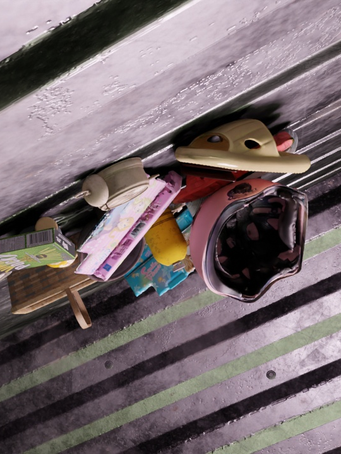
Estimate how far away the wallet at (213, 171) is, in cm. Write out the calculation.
Edges: (180, 168), (237, 177)
Actual span ≈ 9.4 cm
Apparent span = √((237 − 180)² + (177 − 168)²) = 58 px
Focal length ≈ 580 px
Depth = focal length × actual span ÷ apparent span = 580 × 9.4 ÷ 58 = 94.0 cm
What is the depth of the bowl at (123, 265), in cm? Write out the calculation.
Edges: (78, 241), (144, 241)
Actual span ≈ 13.2 cm
Apparent span = 144 − 78 = 66 px
Depth = focal length × actual span ÷ apparent span = 580 × 13.2 ÷ 66 = 116.0 cm
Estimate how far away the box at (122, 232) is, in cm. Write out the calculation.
Edges: (171, 170), (86, 275)
Actual span ≈ 23.5 cm
Apparent span = √((171 − 86)² + (275 − 170)²) = 135 px
Depth = focal length × actual span ÷ apparent span = 580 × 23.5 ÷ 135 = 101.0 cm
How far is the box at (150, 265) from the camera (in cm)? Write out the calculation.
Edges: (192, 215), (128, 283)
Actual span ≈ 22.1 cm
Apparent span = √((192 − 128)² + (283 − 215)²) = 93 px
Depth = focal length × actual span ÷ apparent span = 580 × 22.1 ÷ 93 = 137.8 cm
